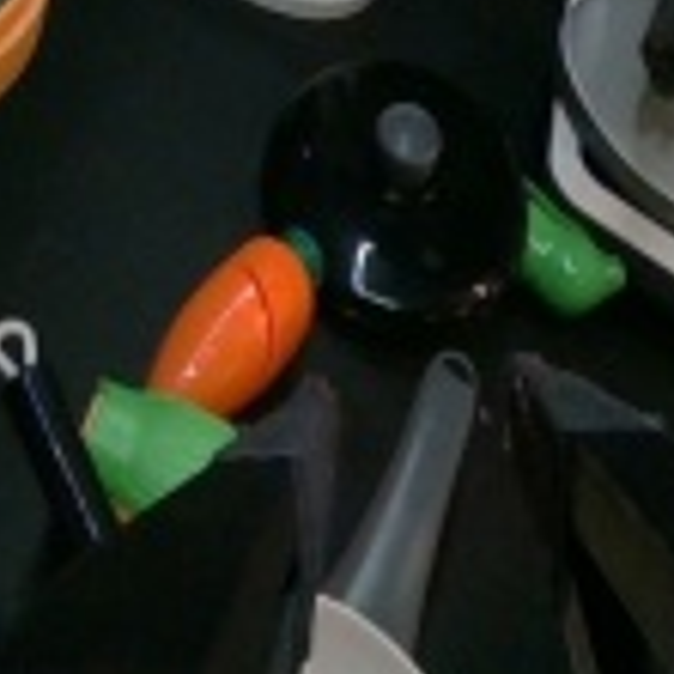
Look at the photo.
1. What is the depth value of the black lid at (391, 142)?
The camera is 38.7 cm from the black lid at (391, 142).
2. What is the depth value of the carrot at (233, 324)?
The camera is 32.1 cm from the carrot at (233, 324).
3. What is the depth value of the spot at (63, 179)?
The camera is 36.3 cm from the spot at (63, 179).
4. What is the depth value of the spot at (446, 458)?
The camera is 32.1 cm from the spot at (446, 458).
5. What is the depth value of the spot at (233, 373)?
The camera is 31.9 cm from the spot at (233, 373).
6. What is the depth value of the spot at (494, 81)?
The camera is 50.0 cm from the spot at (494, 81).
